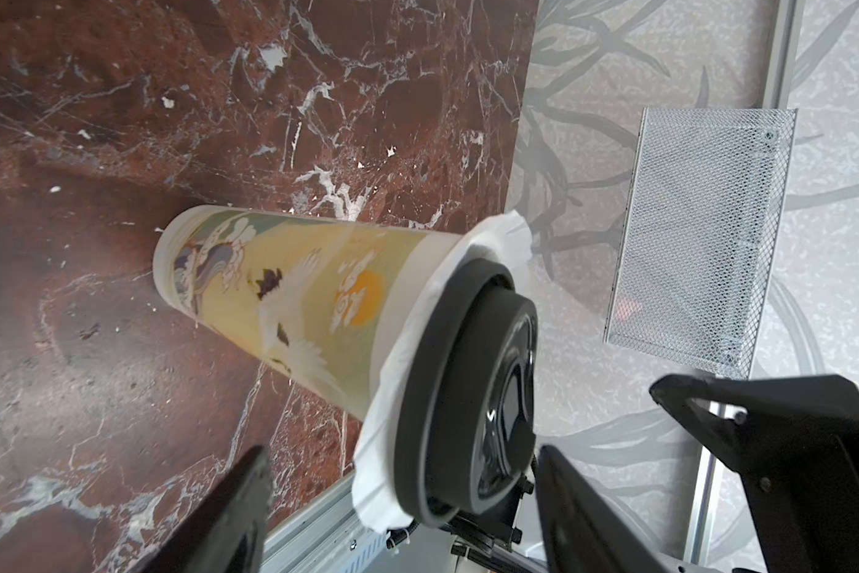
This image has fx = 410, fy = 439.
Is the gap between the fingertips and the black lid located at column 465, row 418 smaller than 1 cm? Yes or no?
No.
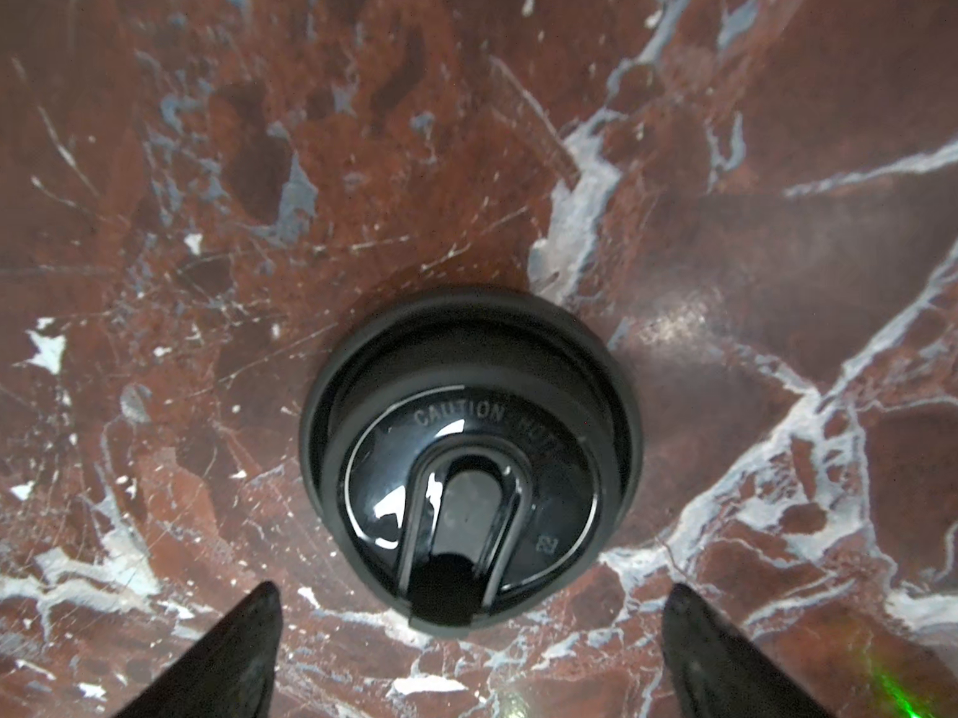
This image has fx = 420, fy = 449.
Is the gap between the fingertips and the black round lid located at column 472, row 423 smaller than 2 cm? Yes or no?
No.
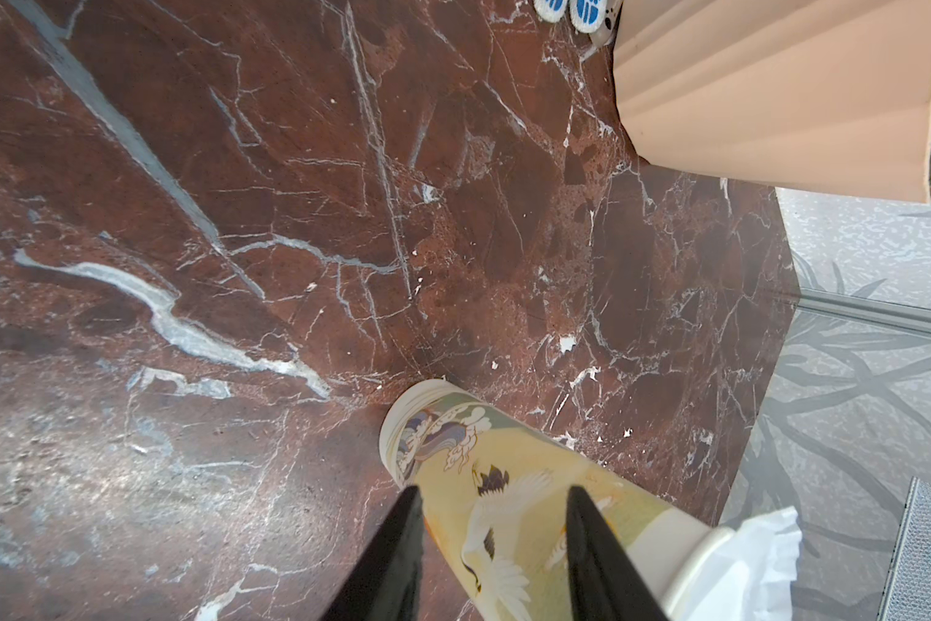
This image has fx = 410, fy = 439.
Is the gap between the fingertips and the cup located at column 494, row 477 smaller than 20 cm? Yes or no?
Yes.
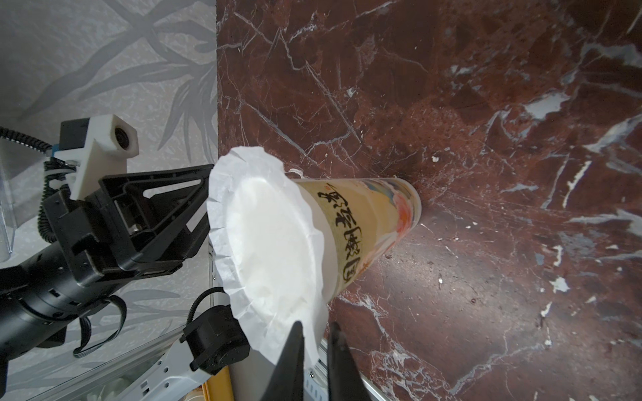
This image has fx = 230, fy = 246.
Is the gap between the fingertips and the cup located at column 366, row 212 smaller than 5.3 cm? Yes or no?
No.
